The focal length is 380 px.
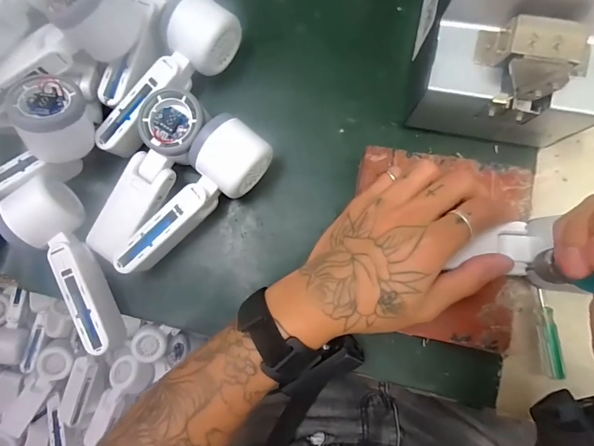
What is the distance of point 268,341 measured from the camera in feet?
0.864

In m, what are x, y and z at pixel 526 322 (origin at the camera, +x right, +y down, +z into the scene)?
(0.193, 0.084, 0.333)

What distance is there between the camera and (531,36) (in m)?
0.253

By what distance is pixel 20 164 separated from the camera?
12.69 inches

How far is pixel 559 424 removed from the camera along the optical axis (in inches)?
9.64

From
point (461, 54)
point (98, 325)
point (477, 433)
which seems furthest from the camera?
point (477, 433)

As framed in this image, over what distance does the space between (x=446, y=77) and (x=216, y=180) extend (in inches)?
7.54

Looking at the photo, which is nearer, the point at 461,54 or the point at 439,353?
the point at 461,54

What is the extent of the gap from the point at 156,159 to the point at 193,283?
120 mm

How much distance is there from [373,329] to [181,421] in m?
0.151

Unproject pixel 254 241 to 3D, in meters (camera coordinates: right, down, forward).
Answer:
(-0.040, 0.017, 0.350)

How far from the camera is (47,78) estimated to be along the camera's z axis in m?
0.298

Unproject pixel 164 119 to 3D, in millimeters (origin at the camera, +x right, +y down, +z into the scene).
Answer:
(-115, -89, 316)

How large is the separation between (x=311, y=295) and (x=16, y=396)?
637mm

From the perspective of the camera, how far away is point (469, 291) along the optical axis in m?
0.264

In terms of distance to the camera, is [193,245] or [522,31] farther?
[193,245]

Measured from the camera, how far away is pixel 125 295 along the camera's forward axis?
349mm

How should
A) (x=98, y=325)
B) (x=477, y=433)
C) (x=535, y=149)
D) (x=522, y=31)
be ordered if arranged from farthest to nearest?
(x=477, y=433) > (x=535, y=149) > (x=98, y=325) > (x=522, y=31)

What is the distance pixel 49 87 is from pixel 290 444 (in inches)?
17.25

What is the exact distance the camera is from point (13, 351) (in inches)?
22.91

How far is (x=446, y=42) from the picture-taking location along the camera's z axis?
0.282 meters

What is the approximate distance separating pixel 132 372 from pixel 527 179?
61.1 cm

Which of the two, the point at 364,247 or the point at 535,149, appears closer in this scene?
the point at 364,247
